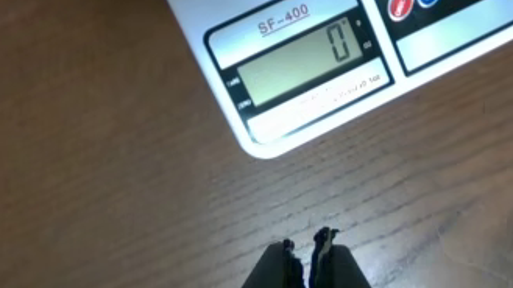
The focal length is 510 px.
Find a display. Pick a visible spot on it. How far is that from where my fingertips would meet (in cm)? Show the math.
Where the fingertips would meet: pixel (306, 274), depth ≈ 9.5 cm
Display: pixel (326, 49), depth ≈ 21.8 cm
Ahead = object depth − fingertip depth = 21.8 − 9.5 = 12.3 cm
Right of the fingertips ≈ 0.7 cm
Down from the fingertips ≈ -5.4 cm
Straight-line distance = √(ahead² + right² + down²) = √(12.3² + 0.7² + (-5.4)²) = 13.5 cm
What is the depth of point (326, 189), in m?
0.240
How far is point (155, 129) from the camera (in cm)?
22.7
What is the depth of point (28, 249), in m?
0.222
